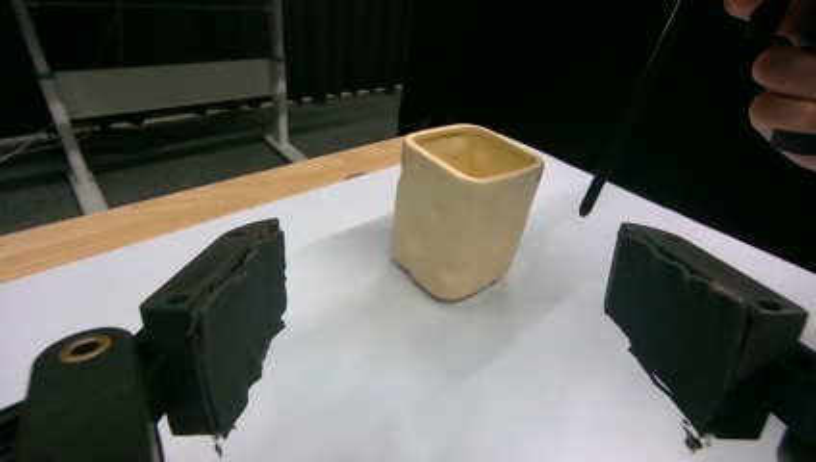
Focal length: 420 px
* **the cup located at (x=457, y=206) width estimate (millimetres):** 97
* **longest extent of the cup located at (x=457, y=206) (millimetres):** 137
